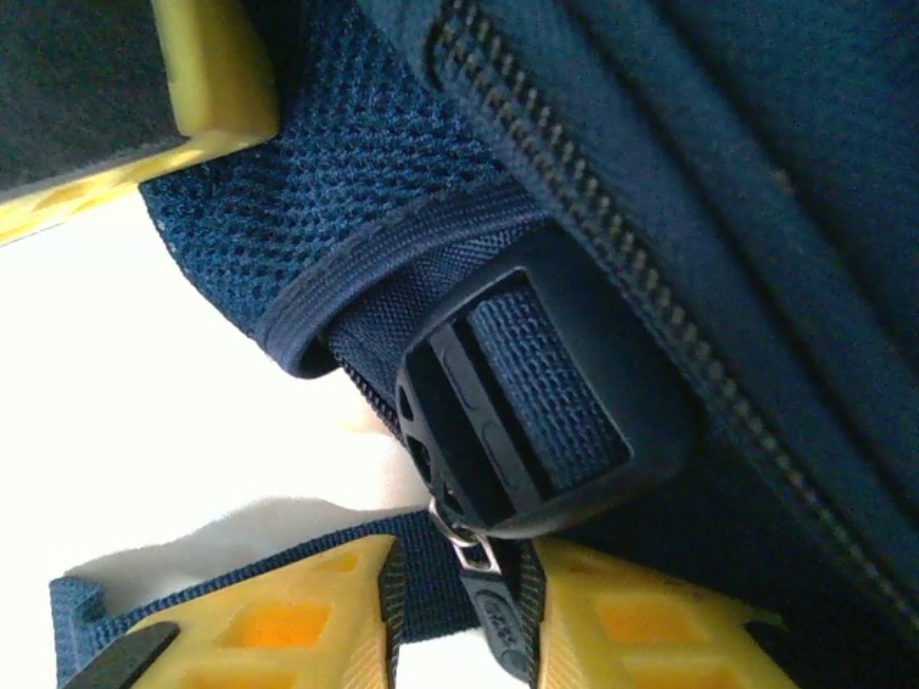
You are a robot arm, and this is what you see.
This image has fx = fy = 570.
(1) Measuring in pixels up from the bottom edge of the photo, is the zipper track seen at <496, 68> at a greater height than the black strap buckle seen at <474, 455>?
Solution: yes
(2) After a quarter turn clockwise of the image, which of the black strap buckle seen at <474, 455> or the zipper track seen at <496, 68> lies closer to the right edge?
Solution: the zipper track
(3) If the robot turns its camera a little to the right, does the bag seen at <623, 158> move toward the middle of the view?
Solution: yes
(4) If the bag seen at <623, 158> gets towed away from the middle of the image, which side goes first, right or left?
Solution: right
